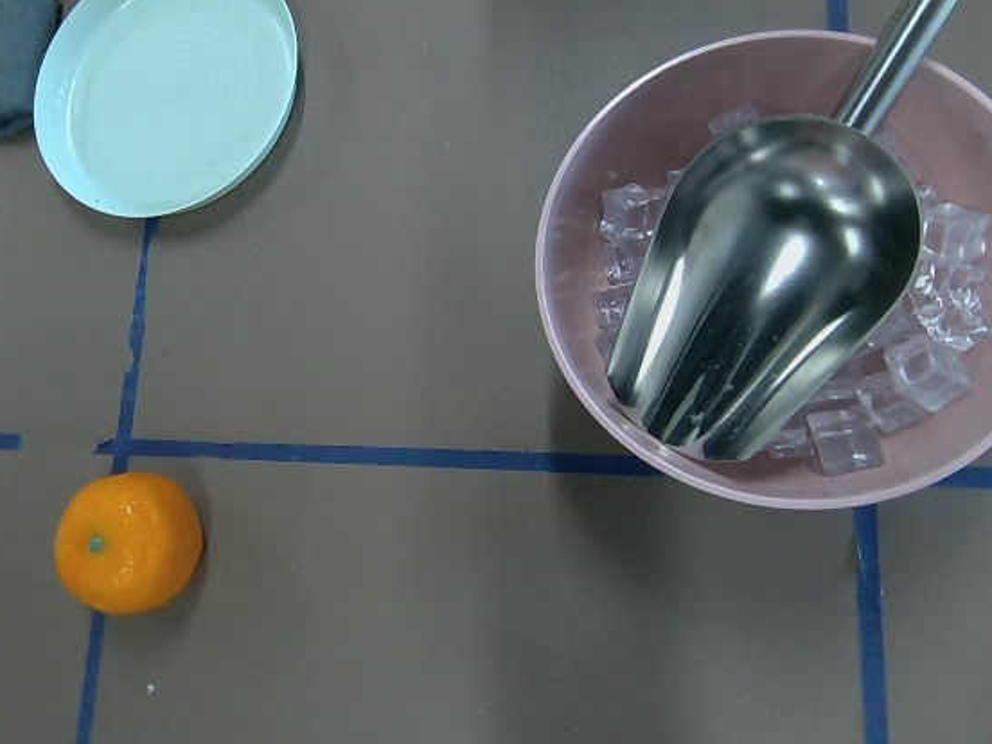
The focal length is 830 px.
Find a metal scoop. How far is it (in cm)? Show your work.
Pixel: (786, 247)
Endpoints: (763, 120), (914, 267)
Size in the image = √((914 - 763)² + (267 - 120)²) = 211 px
True size ≈ 8.2 cm
Depth = focal length × true size / size in the image = 830 × 8.2 / 211 = 32.3 cm
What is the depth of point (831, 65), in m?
0.37
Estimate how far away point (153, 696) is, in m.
0.46
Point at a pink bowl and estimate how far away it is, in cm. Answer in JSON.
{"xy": [649, 130], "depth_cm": 39.4}
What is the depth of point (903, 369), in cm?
35.7
